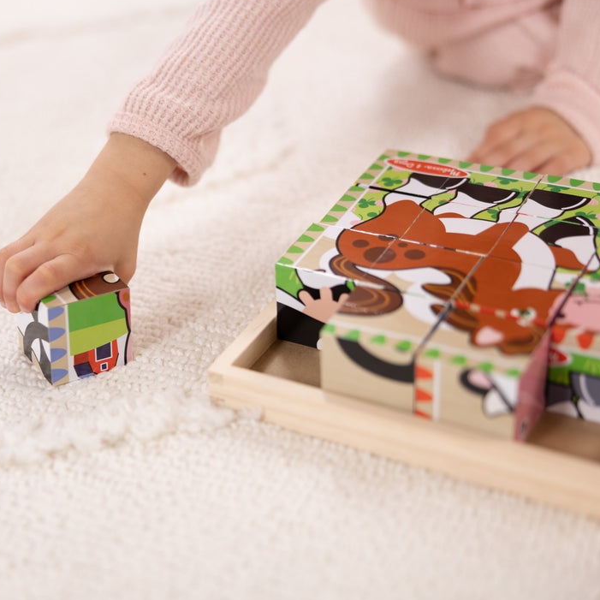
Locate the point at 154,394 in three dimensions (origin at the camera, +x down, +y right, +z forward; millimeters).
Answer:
(70, -108, 583)

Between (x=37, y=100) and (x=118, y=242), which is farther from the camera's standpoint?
(x=37, y=100)

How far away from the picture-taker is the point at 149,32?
52.5 inches

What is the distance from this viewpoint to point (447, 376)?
48 centimetres

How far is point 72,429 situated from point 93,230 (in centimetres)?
16

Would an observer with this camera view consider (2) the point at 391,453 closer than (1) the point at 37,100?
Yes

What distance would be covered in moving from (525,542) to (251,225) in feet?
1.51

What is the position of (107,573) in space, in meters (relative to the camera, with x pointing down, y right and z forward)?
(0.16, -0.11, 0.46)

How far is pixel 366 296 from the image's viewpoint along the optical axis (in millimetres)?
528

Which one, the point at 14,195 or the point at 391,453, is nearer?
the point at 391,453

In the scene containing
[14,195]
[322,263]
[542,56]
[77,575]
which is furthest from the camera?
[542,56]

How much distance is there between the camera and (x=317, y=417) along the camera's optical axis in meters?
0.53

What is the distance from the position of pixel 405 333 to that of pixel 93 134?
0.65 m

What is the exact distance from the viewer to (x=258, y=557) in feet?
1.52

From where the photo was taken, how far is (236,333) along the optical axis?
0.66 m

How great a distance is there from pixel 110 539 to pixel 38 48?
1.02 meters

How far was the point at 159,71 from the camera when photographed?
70cm

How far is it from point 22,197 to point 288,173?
11.9 inches

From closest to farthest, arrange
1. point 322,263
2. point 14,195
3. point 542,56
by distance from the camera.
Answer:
1. point 322,263
2. point 14,195
3. point 542,56

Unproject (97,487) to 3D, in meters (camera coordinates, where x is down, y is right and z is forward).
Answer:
(0.12, -0.13, 0.52)

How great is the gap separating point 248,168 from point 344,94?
25cm

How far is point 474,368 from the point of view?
46 cm

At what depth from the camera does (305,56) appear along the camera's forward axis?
1.22m
